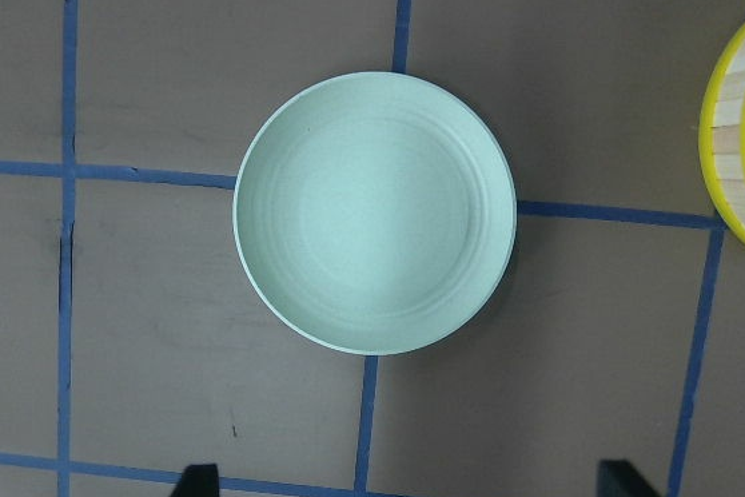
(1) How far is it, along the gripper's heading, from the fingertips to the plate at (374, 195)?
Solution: 30.5 cm
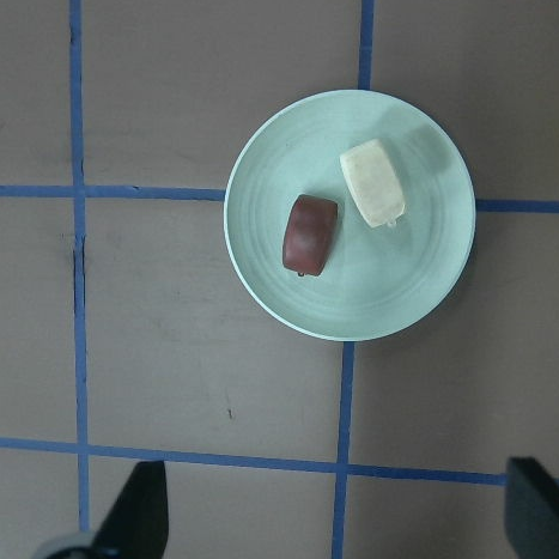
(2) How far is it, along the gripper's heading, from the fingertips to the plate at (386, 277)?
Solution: 31.0 cm
